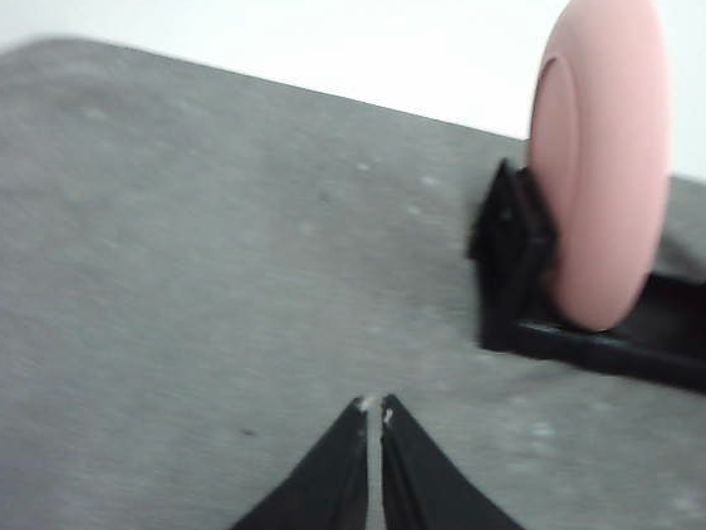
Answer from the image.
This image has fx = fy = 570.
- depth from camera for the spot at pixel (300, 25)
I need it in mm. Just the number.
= 670
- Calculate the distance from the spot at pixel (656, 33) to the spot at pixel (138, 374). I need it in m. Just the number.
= 0.281
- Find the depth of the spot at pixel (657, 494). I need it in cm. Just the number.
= 27.3
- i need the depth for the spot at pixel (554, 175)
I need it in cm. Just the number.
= 32.3
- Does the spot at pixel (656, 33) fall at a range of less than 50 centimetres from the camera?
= Yes.
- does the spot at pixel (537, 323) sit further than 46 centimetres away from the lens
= No.
